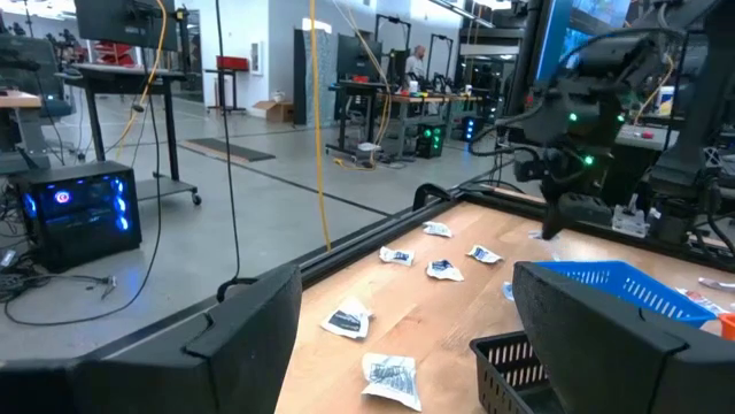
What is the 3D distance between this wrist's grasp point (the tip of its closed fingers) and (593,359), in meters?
0.051

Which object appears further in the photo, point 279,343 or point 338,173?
point 338,173

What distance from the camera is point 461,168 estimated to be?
389.7cm

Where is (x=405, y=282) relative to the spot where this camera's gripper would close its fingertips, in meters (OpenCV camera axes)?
(0.034, 0.070, 0.354)

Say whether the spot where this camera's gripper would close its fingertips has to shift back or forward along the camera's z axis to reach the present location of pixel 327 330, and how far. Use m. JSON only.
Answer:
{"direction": "forward", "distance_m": 0.255}

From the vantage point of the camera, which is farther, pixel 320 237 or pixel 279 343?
pixel 320 237

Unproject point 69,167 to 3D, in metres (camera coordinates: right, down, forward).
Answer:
(-1.462, -0.210, 1.784)

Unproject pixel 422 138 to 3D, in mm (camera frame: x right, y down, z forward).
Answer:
(566, -793, 4105)

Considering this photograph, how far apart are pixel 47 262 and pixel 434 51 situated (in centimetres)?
419.0

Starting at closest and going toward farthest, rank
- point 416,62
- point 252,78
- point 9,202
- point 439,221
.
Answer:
point 439,221, point 9,202, point 416,62, point 252,78

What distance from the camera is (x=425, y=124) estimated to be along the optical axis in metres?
4.040

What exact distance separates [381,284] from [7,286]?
182.6cm

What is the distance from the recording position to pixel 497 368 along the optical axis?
295 mm

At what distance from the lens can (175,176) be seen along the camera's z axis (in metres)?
2.639

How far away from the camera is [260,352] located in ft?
0.252

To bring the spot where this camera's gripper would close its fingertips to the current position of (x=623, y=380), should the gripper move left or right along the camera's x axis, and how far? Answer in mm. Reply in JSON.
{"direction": "right", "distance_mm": 35}

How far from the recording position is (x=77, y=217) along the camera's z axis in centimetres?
169.4

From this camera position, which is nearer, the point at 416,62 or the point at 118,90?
the point at 118,90

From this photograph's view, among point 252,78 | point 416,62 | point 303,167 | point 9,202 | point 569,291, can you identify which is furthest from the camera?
point 252,78

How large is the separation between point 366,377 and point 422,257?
254mm

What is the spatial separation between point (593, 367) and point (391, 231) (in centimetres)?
50.6

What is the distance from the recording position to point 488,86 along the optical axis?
4.343 metres

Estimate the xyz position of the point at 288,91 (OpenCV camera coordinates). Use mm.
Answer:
(-1120, -1629, 5080)

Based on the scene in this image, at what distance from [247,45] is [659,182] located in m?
5.132

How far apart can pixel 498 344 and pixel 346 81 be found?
150.63 inches

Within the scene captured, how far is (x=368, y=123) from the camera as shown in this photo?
3.988m

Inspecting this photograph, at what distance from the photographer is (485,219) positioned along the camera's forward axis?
27.79 inches
